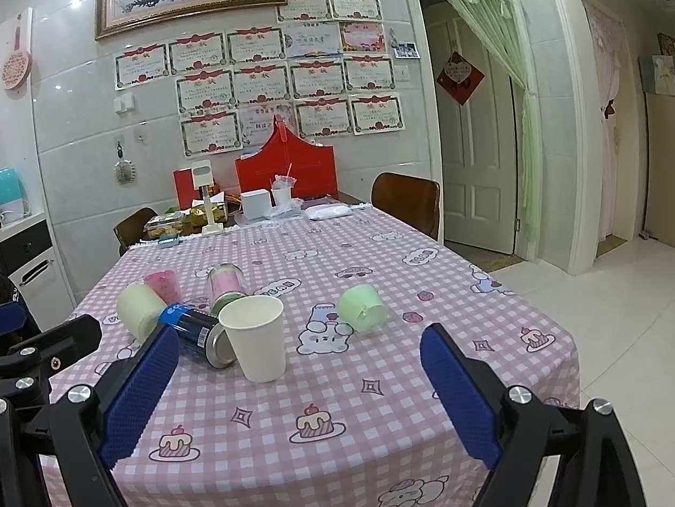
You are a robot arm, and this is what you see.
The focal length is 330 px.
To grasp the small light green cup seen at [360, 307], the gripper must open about 6 cm.
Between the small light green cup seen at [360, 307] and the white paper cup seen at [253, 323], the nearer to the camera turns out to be the white paper cup.
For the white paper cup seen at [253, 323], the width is 6 cm.
